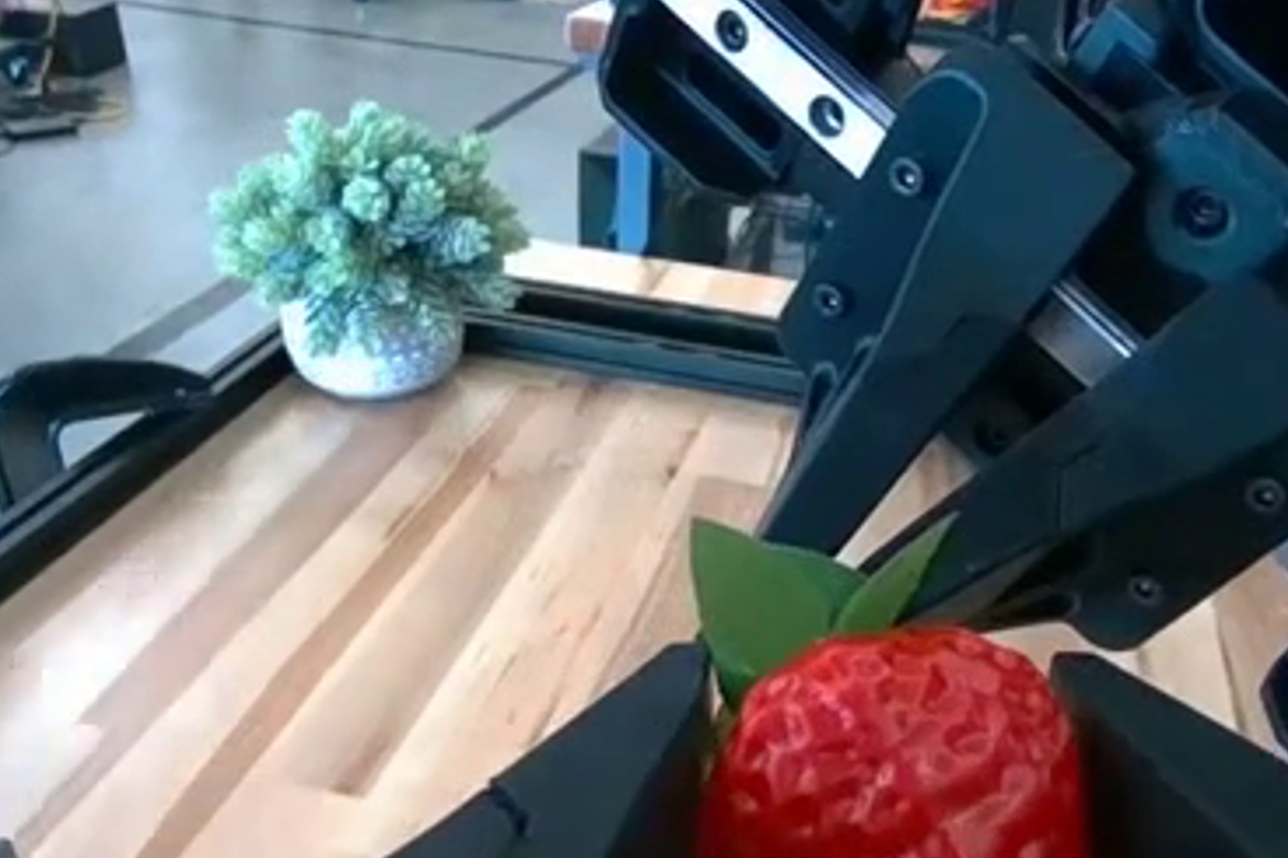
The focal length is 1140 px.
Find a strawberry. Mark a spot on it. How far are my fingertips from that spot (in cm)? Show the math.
Where the fingertips would meet: at (881, 721), depth ≈ 11.0 cm
Strawberry: at (890, 810), depth ≈ 8.2 cm
Ahead = object depth - fingertip depth = 8.2 - 11.0 = -2.8 cm
Right of the fingertips ≈ -0.2 cm
Down from the fingertips ≈ 0.2 cm
Total distance = √(ahead² + right² + down²) = √((-2.8)² + (-0.2)² + 0.2²) = 2.8 cm
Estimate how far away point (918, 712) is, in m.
0.09
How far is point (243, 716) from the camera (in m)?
0.42
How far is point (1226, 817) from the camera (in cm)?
7.2
